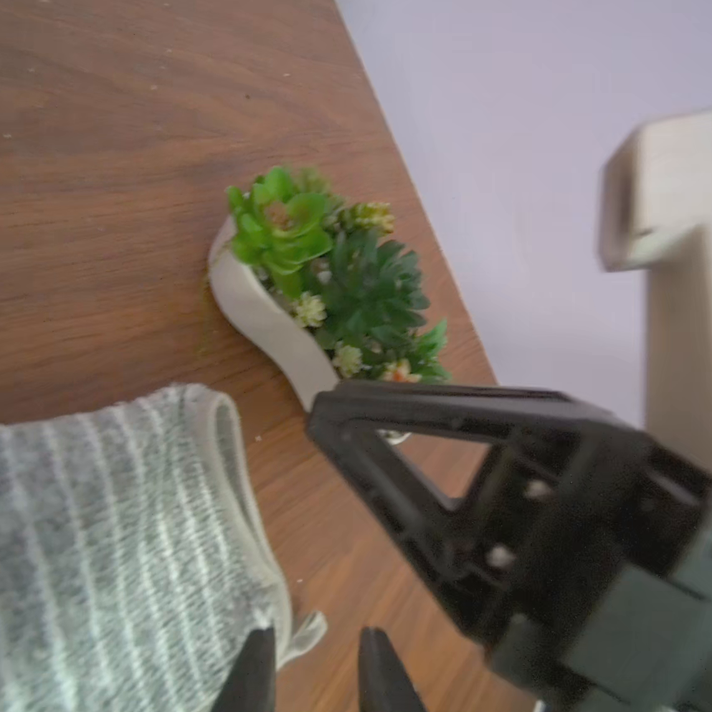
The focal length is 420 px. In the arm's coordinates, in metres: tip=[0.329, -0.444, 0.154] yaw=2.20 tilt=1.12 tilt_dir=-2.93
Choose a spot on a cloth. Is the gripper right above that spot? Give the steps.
Cloth: pixel (78, 570)
Where the gripper would land: (145, 623)
Offset right in the image: about -0.030 m
Offset up in the image: about 0.015 m
Image right, in the arm's axes = (cos(yaw), sin(yaw)) = (cos(2.20), sin(2.20)) = (-0.589, 0.808)
Image up, in the arm's axes = (-sin(yaw), cos(yaw)) = (-0.808, -0.589)
Move = offset right * image right + offset up * image up = -0.030 * (-0.589, 0.808) + 0.015 * (-0.808, -0.589) = (0.006, -0.033) m
New position = tip + move = (0.329, -0.444) + (0.006, -0.033) = (0.335, -0.477) m
Length of the move = sqrt(0.006^2 + (-0.033)^2) = 0.034 m
Lined up (within 0.02 m)? 0.034 >= 0.02, so no
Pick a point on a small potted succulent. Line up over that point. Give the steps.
Small potted succulent: pixel (314, 280)
Where the gripper would land: (145, 623)
Offset right in the image: about 0.040 m
Offset up in the image: about 0.148 m
Image right, in the arm's axes = (cos(yaw), sin(yaw)) = (cos(2.20), sin(2.20)) = (-0.589, 0.808)
Image up, in the arm's axes = (-sin(yaw), cos(yaw)) = (-0.808, -0.589)
Move = offset right * image right + offset up * image up = 0.040 * (-0.589, 0.808) + 0.148 * (-0.808, -0.589) = (-0.143, -0.055) m
New position = tip + move = (0.329, -0.444) + (-0.143, -0.055) = (0.186, -0.499) m
Length of the move = sqrt((-0.143)^2 + (-0.055)^2) = 0.153 m
Lined up before the move (within 0.02 m)? 0.153 >= 0.02, so no
